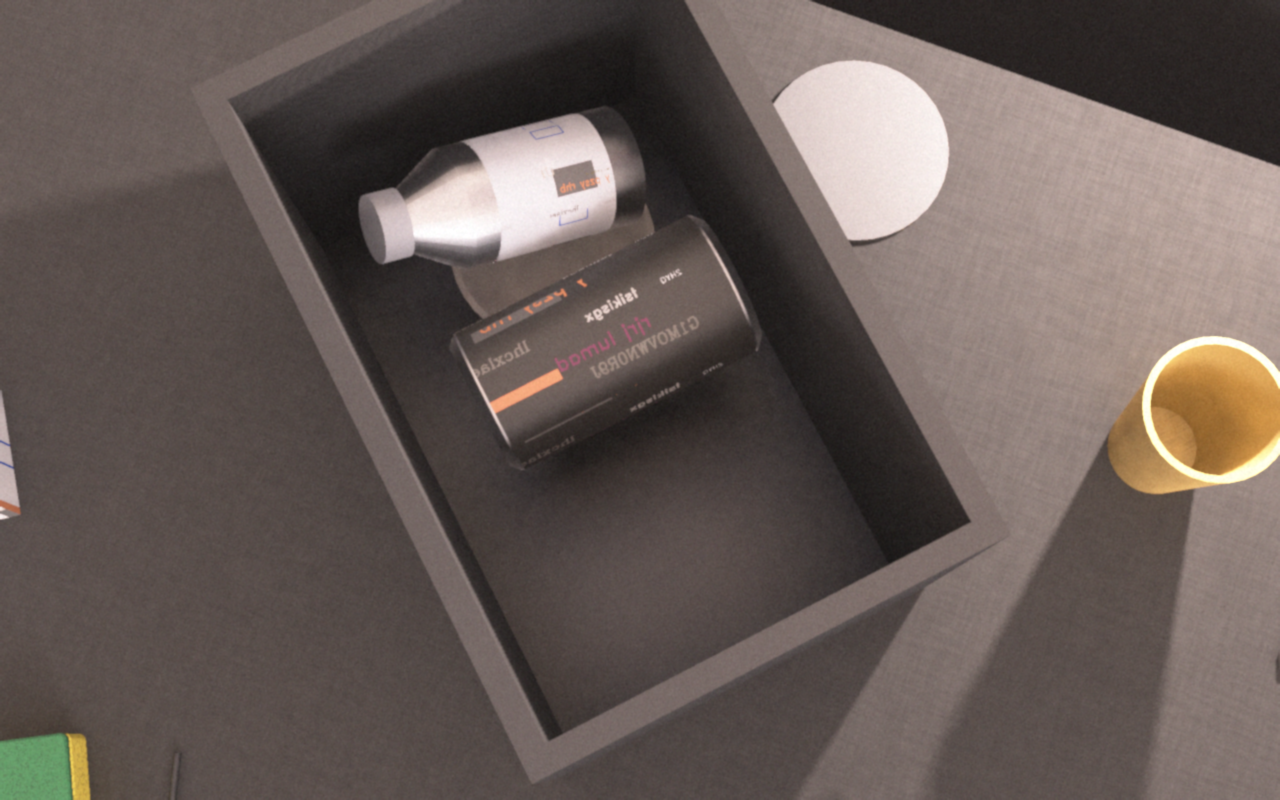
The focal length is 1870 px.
[request] How far into the scene is the cup at (1199, 419), counting from the camera?
[reply] 90.9cm
[request] Which sits in front relative to the camera, the bottle at (511, 193) or the coaster at (867, 144)?
[reply] The bottle
[request] Tell me how far it is between the bottle at (511, 193) and the can at (607, 341).
[reply] 7.6cm
[request] Depth difference? the point at (1088, 82) vs. the can at (607, 341).
[reply] 45.1cm
[request] The cup at (1199, 419) and the coaster at (867, 144): distance?
[reply] 21.4cm
[request] What's the depth of the point at (611, 359) in this frame?
[reply] 77.6cm
